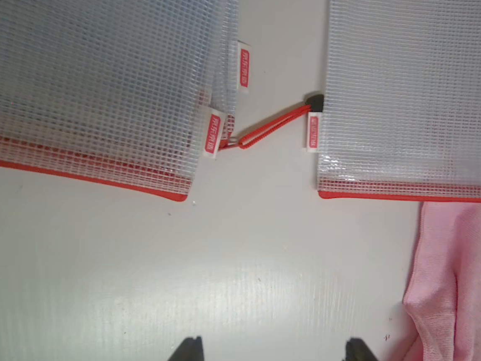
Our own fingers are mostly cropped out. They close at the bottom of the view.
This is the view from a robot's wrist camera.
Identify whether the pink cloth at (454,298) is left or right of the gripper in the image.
Right.
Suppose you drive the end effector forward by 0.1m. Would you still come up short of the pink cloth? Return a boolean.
True
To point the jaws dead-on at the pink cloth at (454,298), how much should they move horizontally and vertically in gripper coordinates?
Right by 0.212m, then down by 0.161m.
